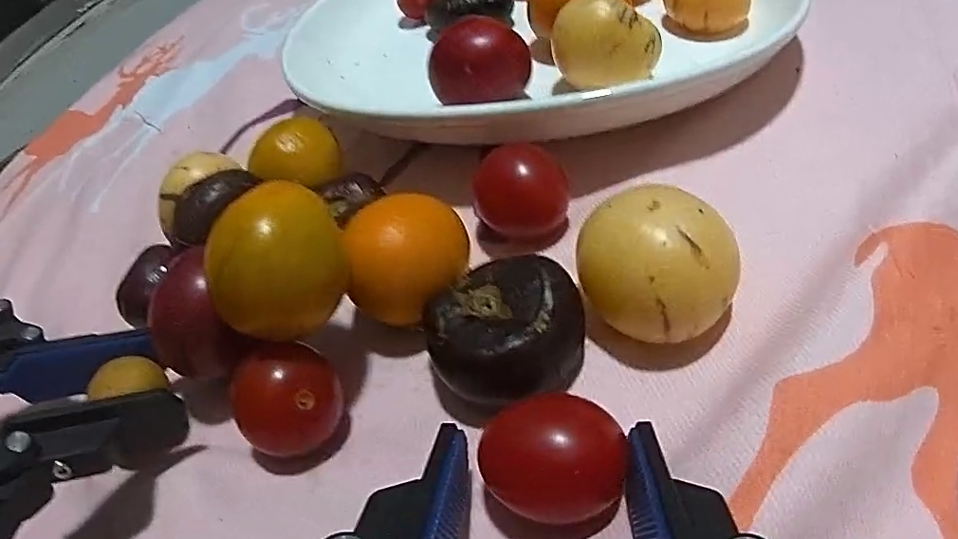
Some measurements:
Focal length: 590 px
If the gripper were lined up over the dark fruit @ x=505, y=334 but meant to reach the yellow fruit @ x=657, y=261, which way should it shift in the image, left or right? Right
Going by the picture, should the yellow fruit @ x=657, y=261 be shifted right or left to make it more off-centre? Right
